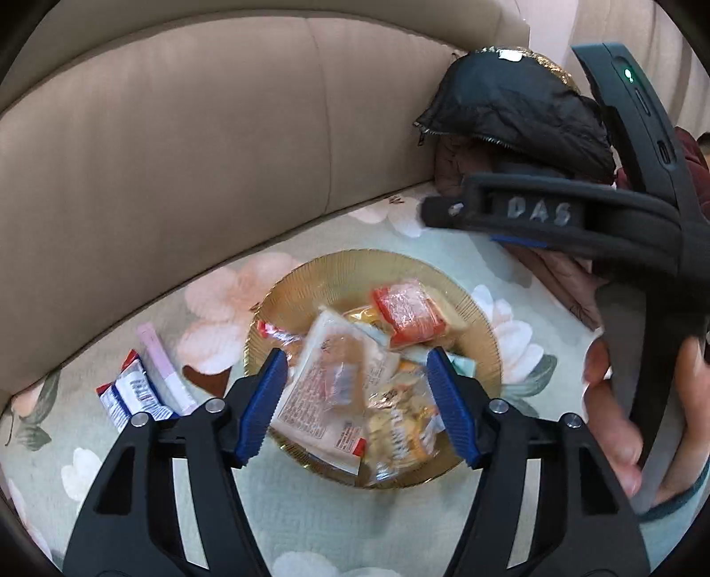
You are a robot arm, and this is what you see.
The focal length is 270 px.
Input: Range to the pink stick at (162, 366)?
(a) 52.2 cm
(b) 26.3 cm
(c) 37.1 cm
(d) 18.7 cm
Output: b
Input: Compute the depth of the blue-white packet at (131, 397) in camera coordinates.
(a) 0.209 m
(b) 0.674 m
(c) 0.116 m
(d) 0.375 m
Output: a
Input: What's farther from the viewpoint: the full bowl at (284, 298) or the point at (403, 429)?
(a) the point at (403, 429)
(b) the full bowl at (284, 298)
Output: b
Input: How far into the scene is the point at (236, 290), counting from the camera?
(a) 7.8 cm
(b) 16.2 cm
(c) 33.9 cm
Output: c
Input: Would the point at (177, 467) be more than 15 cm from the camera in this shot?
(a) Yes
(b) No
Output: a
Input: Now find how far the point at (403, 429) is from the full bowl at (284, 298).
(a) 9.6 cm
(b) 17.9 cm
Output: b
